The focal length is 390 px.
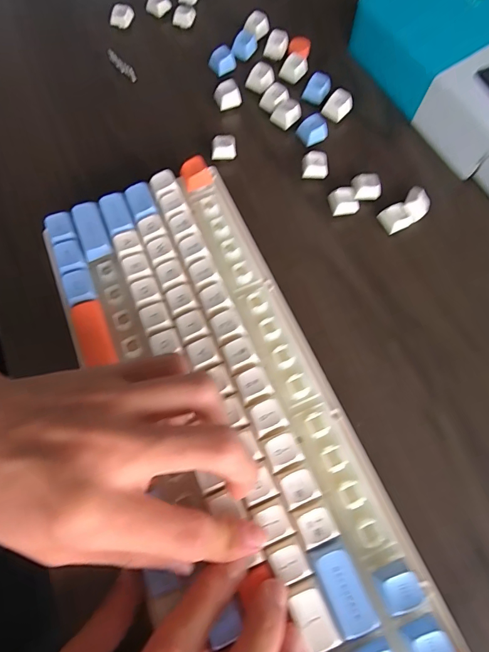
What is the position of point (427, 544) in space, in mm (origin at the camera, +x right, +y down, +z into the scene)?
(99, 118, 215)

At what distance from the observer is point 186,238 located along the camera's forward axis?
248 millimetres

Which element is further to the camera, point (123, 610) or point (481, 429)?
point (481, 429)

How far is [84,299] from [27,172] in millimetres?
653

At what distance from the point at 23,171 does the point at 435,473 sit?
82.8 cm

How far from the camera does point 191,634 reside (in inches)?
6.09

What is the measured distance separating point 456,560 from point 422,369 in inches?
4.14

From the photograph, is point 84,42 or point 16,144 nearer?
point 84,42

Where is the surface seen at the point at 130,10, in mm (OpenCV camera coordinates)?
(-111, -307, 371)

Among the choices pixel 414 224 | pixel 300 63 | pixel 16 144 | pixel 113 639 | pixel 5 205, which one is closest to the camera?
pixel 113 639

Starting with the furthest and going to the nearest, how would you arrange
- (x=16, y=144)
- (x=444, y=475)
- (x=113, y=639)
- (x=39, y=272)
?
1. (x=39, y=272)
2. (x=16, y=144)
3. (x=444, y=475)
4. (x=113, y=639)

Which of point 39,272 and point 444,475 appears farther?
point 39,272

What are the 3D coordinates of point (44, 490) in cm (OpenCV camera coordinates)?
(-7.3, 6.0, 14.3)

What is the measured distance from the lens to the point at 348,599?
17.8 cm

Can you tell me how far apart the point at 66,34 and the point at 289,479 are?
64.5 centimetres

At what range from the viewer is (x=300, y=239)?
0.290 metres

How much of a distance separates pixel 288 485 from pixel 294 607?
0.168 ft

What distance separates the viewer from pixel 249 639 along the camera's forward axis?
6.16 inches

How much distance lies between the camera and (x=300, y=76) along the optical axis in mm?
344

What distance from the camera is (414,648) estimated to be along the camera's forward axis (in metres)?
0.171

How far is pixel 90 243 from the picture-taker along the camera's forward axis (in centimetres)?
25.3

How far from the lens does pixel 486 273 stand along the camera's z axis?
29.1cm

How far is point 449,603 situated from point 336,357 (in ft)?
0.453
